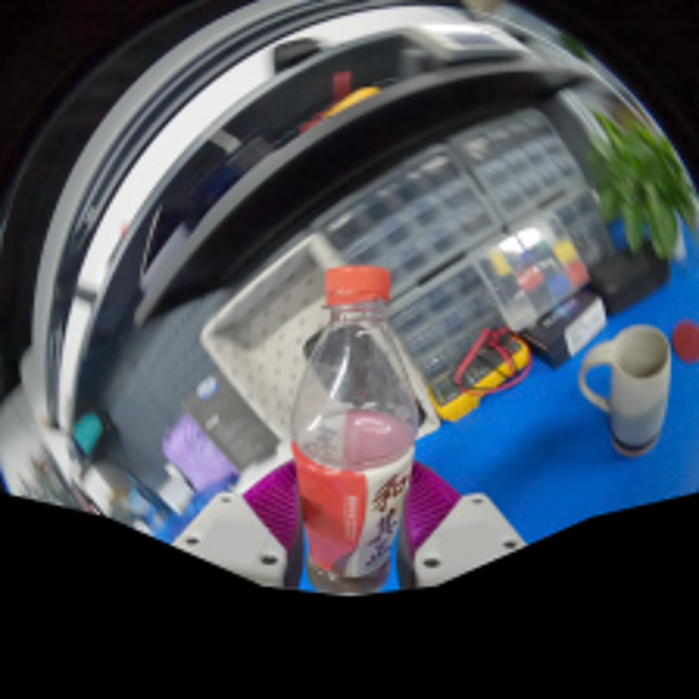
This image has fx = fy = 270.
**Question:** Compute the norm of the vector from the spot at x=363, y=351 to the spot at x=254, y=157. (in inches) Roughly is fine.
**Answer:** 20 inches

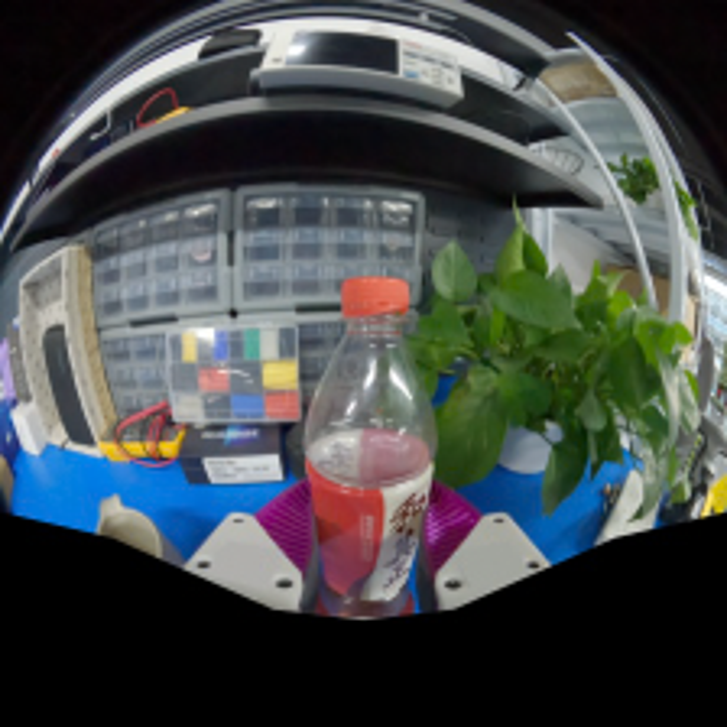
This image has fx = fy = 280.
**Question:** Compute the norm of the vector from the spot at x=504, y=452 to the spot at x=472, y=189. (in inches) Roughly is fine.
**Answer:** 21 inches

